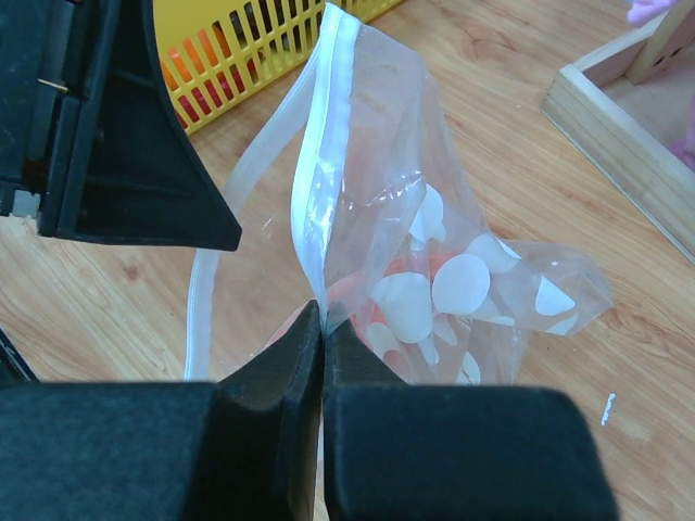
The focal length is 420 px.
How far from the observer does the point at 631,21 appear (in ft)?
0.702

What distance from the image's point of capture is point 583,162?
0.404m

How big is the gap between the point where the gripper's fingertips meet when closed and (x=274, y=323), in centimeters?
22.5

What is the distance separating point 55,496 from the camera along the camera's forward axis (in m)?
0.028

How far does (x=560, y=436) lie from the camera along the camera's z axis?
0.031 metres

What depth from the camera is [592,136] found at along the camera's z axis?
38.5 centimetres

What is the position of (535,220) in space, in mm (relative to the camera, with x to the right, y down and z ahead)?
(175, -34, 383)

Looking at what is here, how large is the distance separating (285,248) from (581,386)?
271 millimetres

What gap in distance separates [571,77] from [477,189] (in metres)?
0.128

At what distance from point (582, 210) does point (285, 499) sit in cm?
40.1

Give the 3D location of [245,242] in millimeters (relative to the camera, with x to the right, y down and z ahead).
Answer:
(-92, -14, 396)

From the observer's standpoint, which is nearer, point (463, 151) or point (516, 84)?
point (463, 151)

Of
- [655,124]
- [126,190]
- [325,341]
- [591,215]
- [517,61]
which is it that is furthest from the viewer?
[517,61]

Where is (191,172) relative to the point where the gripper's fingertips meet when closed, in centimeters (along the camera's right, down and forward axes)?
(-5.9, -5.6, 3.2)

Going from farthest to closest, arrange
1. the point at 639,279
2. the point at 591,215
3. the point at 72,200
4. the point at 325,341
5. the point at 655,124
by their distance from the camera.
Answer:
the point at 655,124 > the point at 591,215 > the point at 639,279 > the point at 72,200 > the point at 325,341

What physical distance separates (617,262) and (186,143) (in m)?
0.360

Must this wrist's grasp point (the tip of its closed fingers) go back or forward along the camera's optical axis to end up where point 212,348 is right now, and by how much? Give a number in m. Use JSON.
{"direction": "forward", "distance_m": 0.209}

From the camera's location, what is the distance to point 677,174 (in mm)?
333

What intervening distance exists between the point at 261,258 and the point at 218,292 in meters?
0.048

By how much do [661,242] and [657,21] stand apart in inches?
8.33

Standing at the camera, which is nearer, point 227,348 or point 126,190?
point 126,190

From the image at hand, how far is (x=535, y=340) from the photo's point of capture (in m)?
0.341

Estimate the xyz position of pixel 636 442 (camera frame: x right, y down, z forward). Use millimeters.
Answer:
(216, 136, 308)

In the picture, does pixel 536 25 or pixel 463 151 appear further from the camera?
pixel 536 25

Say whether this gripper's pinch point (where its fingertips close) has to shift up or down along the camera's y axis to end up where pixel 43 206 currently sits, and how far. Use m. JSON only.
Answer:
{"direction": "up", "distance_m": 0.037}

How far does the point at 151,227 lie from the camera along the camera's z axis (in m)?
0.180

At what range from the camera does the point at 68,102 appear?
135 mm
